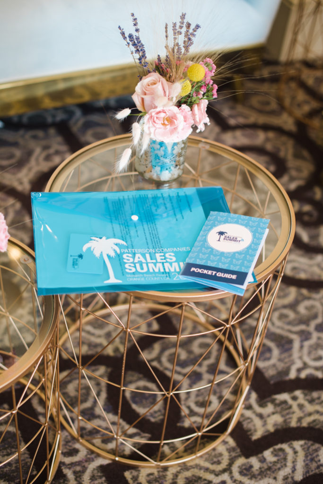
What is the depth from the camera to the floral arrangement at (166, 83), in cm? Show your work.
Edge pixels: (132, 13), (129, 162)
Real span parallel to the image plane: about 26.7 cm
Apparent span = sqrt((132 - 129)^2 + (162 - 13)^2) = 149 px
Focal length: about 480 px
Depth = focal length * real span / apparent span = 480 * 26.7 / 149 = 86.0 cm
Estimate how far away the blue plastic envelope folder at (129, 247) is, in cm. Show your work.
Edge pixels: (32, 217), (228, 211)
Real span parallel to the image plane: about 34.8 cm
Apparent span = sqrt((228 - 32)^2 + (217 - 211)^2) = 196 px
Depth = focal length * real span / apparent span = 480 * 34.8 / 196 = 85.2 cm
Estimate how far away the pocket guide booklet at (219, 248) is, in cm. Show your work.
Edge pixels: (239, 214), (211, 286)
Real span parallel to the image plane: about 13.3 cm
Apparent span = sqrt((239 - 211)^2 + (286 - 214)^2) = 77 px
Depth = focal length * real span / apparent span = 480 * 13.3 / 77 = 82.9 cm
